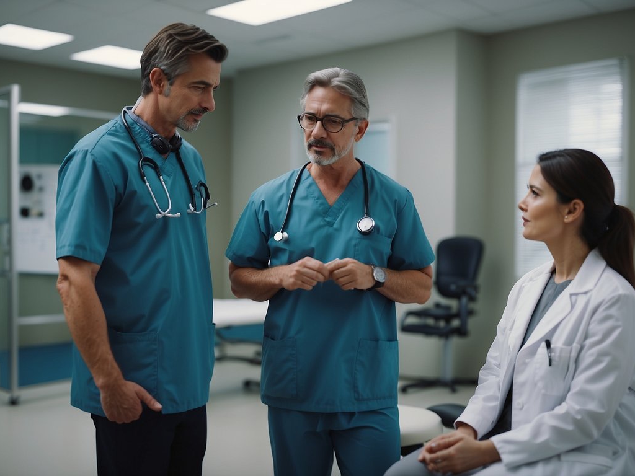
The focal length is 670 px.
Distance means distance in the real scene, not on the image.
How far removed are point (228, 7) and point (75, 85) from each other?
2655 millimetres

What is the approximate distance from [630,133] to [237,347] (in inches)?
167

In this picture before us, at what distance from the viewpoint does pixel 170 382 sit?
61.6 inches

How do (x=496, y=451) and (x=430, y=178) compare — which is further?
(x=430, y=178)

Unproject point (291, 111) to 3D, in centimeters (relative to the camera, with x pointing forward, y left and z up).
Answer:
(661, 26, 126)

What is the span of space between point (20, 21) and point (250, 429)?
140 inches

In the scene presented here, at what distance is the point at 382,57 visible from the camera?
5.94 metres

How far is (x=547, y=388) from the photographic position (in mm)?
1489

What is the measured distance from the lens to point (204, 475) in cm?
331

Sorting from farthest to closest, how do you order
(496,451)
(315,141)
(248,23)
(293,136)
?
(293,136) > (248,23) > (315,141) > (496,451)

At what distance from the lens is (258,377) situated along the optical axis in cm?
574

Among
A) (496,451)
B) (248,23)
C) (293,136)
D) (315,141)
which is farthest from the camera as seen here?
(293,136)

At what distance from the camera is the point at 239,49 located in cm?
614

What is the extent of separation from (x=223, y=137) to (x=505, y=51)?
3255 mm

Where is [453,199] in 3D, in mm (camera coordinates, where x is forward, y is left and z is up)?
(5467, -1102, 309)

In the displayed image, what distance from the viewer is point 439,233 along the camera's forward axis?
220 inches

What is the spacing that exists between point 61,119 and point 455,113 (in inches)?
122

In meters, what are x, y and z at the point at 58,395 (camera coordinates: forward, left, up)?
(4.86, 1.91, -1.16)

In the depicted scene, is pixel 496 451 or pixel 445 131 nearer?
pixel 496 451

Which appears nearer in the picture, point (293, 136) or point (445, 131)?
point (445, 131)

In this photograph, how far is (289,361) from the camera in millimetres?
1757

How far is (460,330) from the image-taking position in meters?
5.15

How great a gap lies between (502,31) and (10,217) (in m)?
4.14
